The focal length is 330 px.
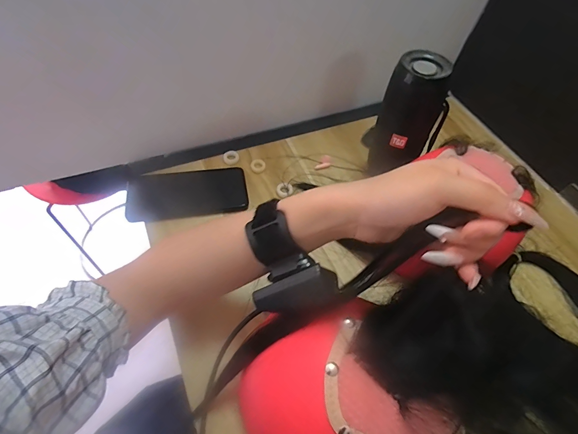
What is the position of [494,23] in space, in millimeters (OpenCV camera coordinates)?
(327, -308, 531)

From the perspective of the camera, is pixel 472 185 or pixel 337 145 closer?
pixel 472 185

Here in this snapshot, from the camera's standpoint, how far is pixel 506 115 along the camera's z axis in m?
0.559

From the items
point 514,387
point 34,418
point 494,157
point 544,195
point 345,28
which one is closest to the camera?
point 34,418

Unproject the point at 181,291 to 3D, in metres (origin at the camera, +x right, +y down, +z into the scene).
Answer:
(-0.101, 0.070, 0.316)

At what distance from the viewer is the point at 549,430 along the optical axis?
1.078 ft

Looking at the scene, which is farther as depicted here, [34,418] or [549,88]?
[549,88]

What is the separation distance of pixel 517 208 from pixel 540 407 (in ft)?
0.872

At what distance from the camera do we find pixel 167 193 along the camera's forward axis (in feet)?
1.596

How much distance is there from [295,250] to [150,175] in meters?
0.312

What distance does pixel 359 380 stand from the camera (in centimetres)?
24.2

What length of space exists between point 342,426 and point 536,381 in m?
0.254

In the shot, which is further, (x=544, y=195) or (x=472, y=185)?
(x=544, y=195)

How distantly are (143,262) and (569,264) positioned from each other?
0.529m

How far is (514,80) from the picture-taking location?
0.540m

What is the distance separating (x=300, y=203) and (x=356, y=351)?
4.73 inches

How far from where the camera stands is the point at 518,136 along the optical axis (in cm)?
55.6

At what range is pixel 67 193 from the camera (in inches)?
32.53

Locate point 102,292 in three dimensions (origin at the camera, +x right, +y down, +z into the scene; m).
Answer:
(-0.150, 0.060, 0.268)

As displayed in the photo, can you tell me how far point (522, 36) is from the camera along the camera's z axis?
0.514 m

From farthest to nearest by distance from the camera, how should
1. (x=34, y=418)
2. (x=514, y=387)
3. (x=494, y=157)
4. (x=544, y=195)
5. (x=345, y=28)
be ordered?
(x=544, y=195) > (x=345, y=28) > (x=494, y=157) > (x=514, y=387) > (x=34, y=418)

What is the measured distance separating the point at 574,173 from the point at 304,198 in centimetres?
49.7

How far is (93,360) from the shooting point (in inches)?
9.24
